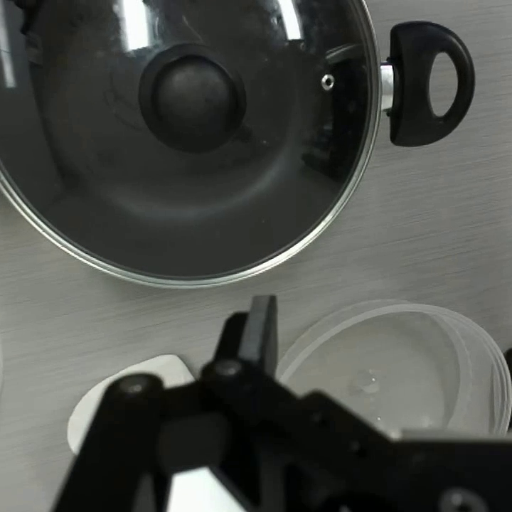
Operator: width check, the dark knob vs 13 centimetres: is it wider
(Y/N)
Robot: N
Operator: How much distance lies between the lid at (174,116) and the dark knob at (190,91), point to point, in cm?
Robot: 1.6
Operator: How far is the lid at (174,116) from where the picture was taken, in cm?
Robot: 27.4
